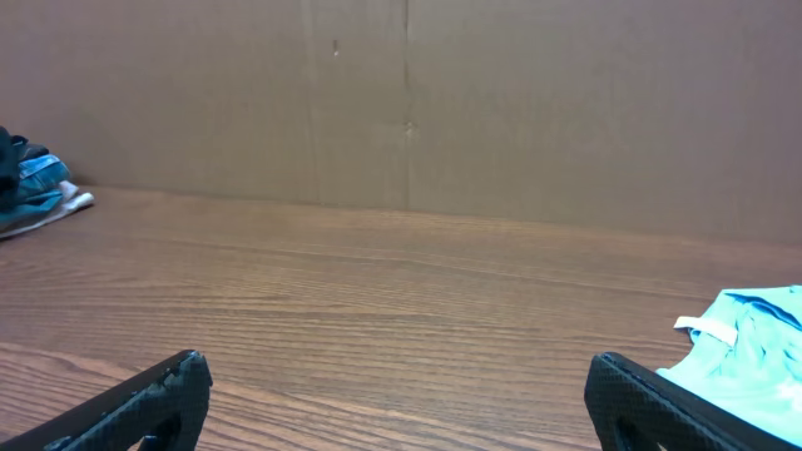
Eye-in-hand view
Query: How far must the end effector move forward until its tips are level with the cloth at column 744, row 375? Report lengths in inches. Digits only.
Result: 7.1
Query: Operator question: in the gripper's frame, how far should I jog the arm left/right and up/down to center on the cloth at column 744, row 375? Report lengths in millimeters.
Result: right by 284, then down by 179
